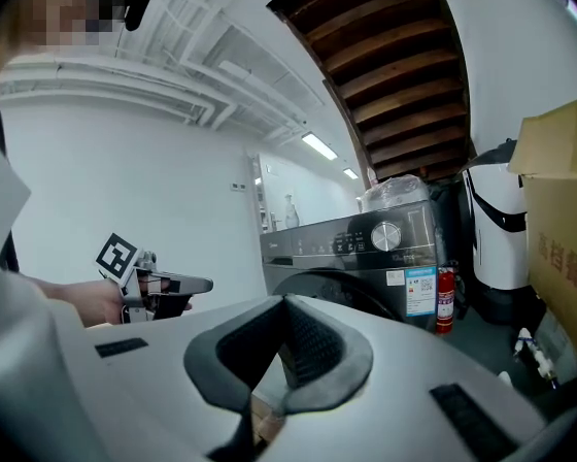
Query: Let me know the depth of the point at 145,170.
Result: Around 3 ft.
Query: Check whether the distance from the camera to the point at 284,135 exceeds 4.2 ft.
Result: Yes.
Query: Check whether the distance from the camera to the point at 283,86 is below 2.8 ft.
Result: No.
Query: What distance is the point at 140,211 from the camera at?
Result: Around 3 ft.
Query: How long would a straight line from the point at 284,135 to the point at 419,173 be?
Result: Around 6 ft.
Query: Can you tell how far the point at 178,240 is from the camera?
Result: Around 4 ft.
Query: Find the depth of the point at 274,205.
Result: Around 7 ft.
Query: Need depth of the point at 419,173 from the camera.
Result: Around 5 ft.
